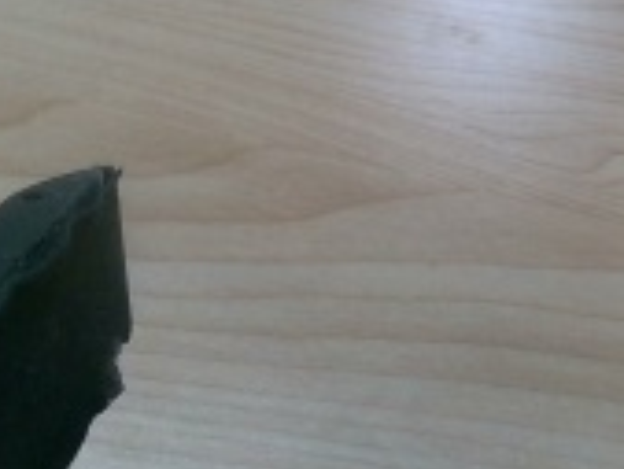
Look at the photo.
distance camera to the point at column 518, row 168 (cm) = 21.5
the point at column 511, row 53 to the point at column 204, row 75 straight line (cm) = 9.4
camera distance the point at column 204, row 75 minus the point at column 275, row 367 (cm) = 4.7
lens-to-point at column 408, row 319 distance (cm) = 18.6
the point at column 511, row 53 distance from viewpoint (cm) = 24.1
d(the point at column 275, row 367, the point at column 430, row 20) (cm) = 12.7
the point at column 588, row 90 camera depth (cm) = 23.5
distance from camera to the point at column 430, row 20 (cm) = 24.7
